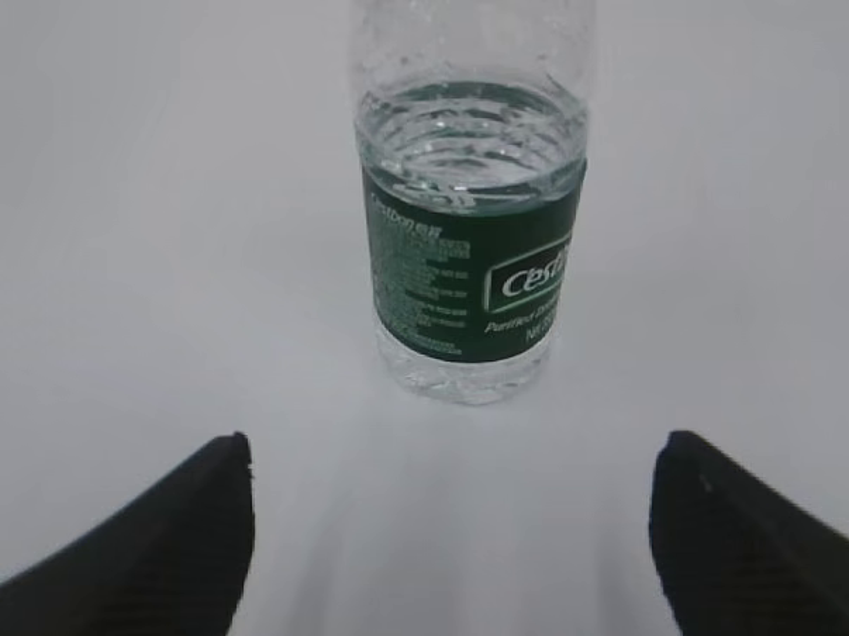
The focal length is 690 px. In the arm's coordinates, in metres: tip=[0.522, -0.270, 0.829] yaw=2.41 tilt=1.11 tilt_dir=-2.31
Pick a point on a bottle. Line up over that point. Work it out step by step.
Bottle: at (470, 87)
Going straight down, the gripper lands at: (435, 593)
Error right in the image ≈ 0.006 m
Error up in the image ≈ 0.085 m
Image right, in the arm's axes = (cos(yaw), sin(yaw)) = (cos(2.41), sin(2.41)) = (-0.744, 0.668)
Image up, in the arm's axes = (-sin(yaw), cos(yaw)) = (-0.668, -0.744)
Move = error right × image right + error up × image up = 0.006 × (-0.744, 0.668) + 0.085 × (-0.668, -0.744) = (-0.061, -0.059) m
New position = tip + move = (0.522, -0.270) + (-0.061, -0.059) = (0.461, -0.329) m
Length of the move = √((-0.061)² + (-0.059)²) = 0.085 m
Lined up before moving (within 0.02 m)? 0.085 ≥ 0.02, so no
